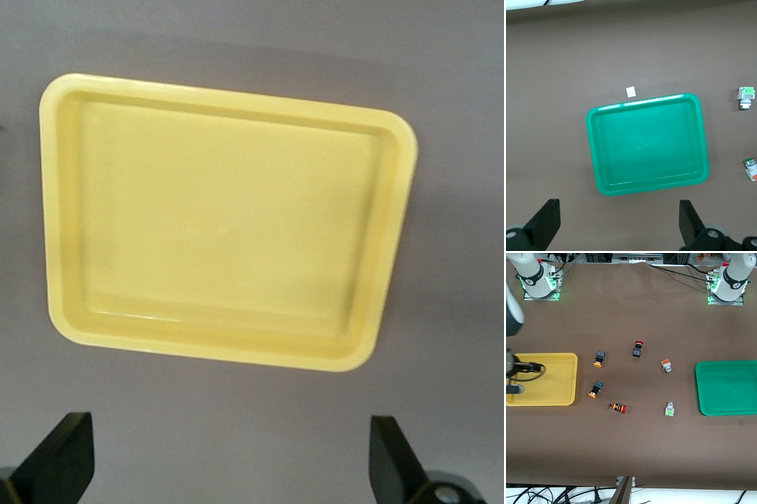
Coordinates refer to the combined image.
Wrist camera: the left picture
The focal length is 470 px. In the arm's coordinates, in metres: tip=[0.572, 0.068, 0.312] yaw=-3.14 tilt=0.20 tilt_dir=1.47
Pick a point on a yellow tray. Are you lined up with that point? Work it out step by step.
Yellow tray: pixel (229, 222)
Going straight down, the gripper lands at: (260, 215)
Error right in the picture ≈ -0.031 m
Error up in the picture ≈ -0.007 m
Picture right, in the arm's axes = (cos(yaw), sin(yaw)) = (cos(-3.14), sin(-3.14)) = (-1.000, -0.002)
Picture up, in the arm's axes = (-sin(yaw), cos(yaw)) = (0.002, -1.000)
Move = error right · picture right + error up · picture up = -0.031 · (-1.000, -0.002) + (-0.007) · (0.002, -1.000) = (0.031, 0.007) m
Goal = tip + move = (0.572, 0.068) + (0.031, 0.007) = (0.603, 0.075) m
Length of the move = √(0.031² + 0.007²) = 0.032 m
Lined up (within 0.02 m)? 0.032 ≥ 0.02, so no
